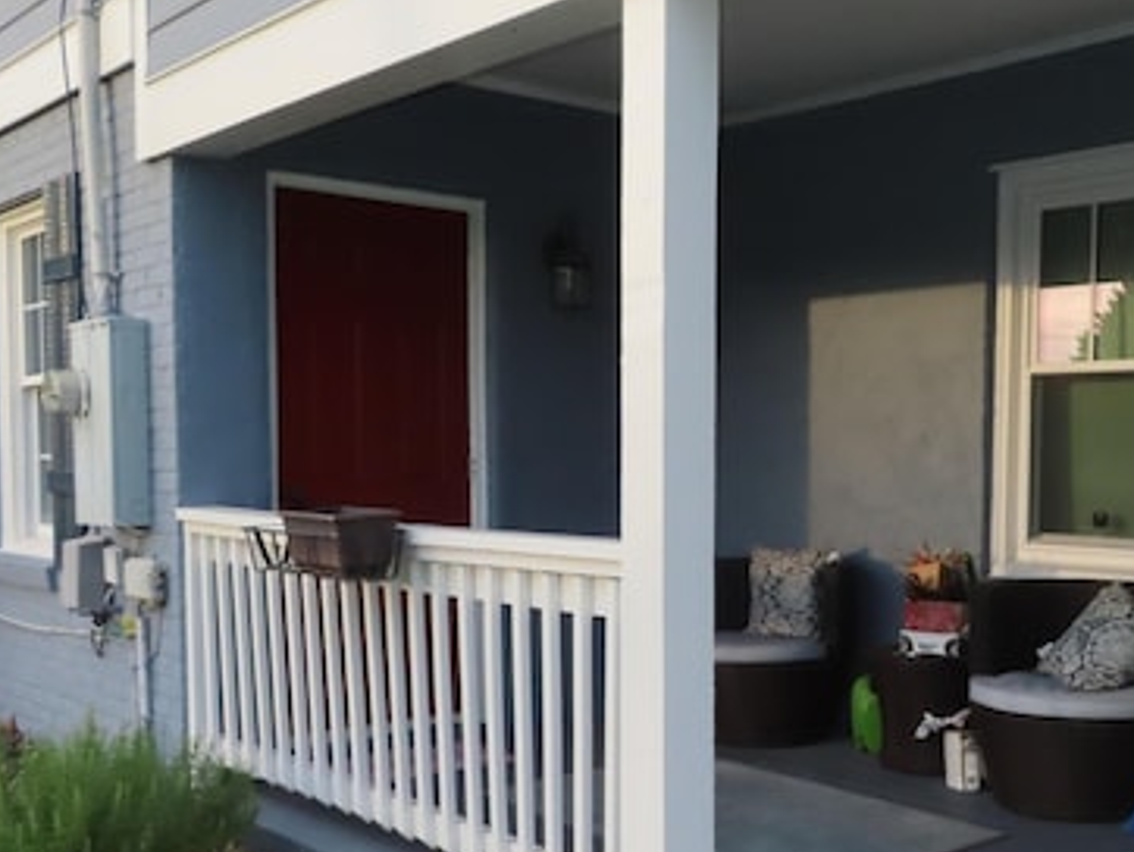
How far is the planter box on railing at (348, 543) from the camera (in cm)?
372.7
